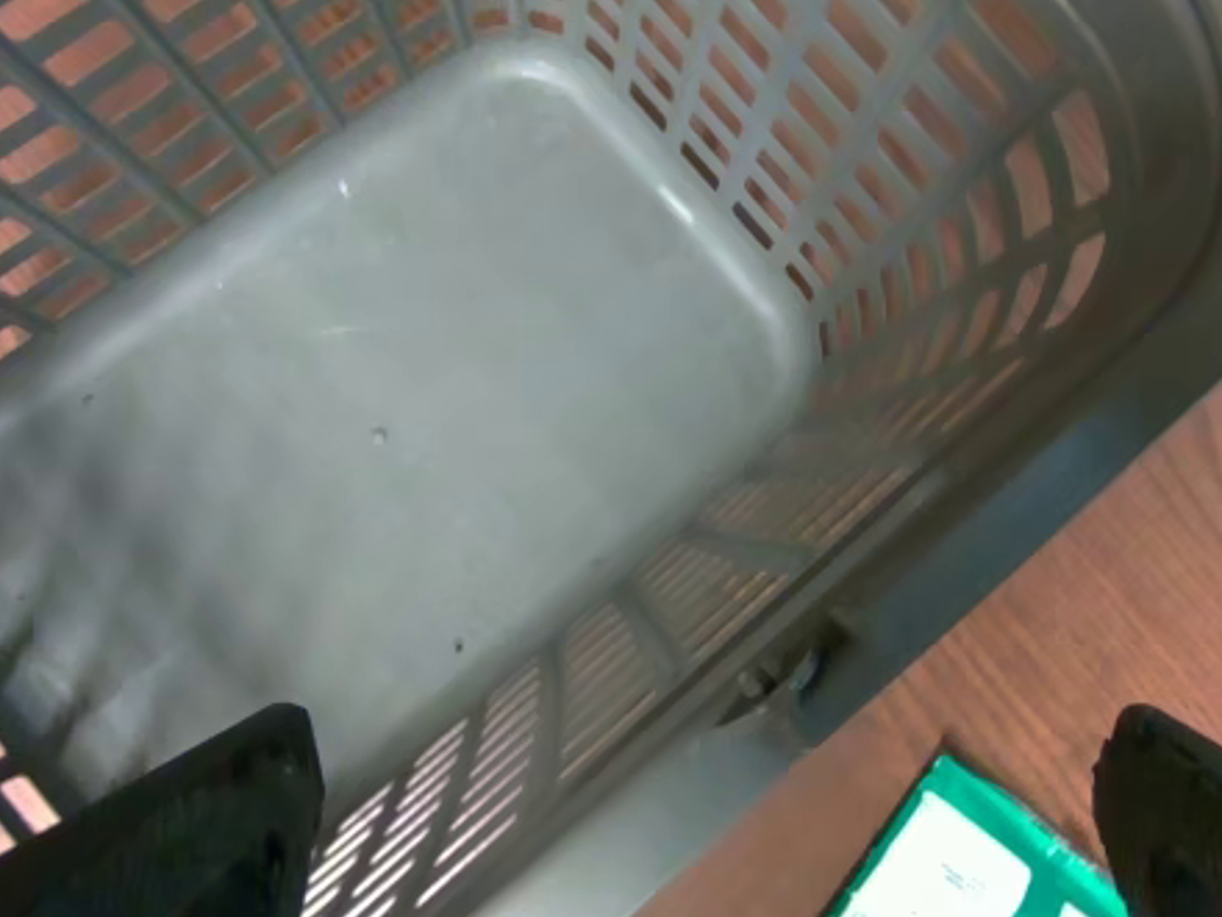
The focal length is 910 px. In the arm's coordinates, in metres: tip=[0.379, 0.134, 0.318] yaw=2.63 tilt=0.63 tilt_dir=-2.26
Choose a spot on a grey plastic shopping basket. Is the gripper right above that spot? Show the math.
Grey plastic shopping basket: pixel (462, 298)
Spot straight below the gripper: (609, 624)
Gap right in the image ≈ -0.072 m
Gap up in the image ≈ 0.147 m
Image right, in the arm's axes = (cos(yaw), sin(yaw)) = (cos(2.63), sin(2.63)) = (-0.872, 0.490)
Image up, in the arm's axes = (-sin(yaw), cos(yaw)) = (-0.490, -0.872)
Move = gap right × image right + gap up × image up = -0.072 × (-0.872, 0.490) + 0.147 × (-0.490, -0.872) = (-0.009, -0.163) m
New position = tip + move = (0.379, 0.134) + (-0.009, -0.163) = (0.370, -0.029) m
Length of the move = √((-0.009)² + (-0.163)²) = 0.163 m
Lined up (within 0.02 m)? 0.163 ≥ 0.02, so no
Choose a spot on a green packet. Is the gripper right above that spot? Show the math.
Green packet: pixel (967, 868)
Spot straight below the gripper: (609, 624)
Gap right in the image ≈ 0.164 m
Gap up in the image ≈ -0.109 m
Image right, in the arm's axes = (cos(yaw), sin(yaw)) = (cos(2.63), sin(2.63)) = (-0.872, 0.490)
Image up, in the arm's axes = (-sin(yaw), cos(yaw)) = (-0.490, -0.872)
Move = gap right × image right + gap up × image up = 0.164 × (-0.872, 0.490) + (-0.109) × (-0.490, -0.872) = (-0.090, 0.175) m
New position = tip + move = (0.379, 0.134) + (-0.090, 0.175) = (0.289, 0.309) m
Length of the move = √((-0.090)² + 0.175²) = 0.197 m
Lined up (within 0.02 m)? 0.197 ≥ 0.02, so no
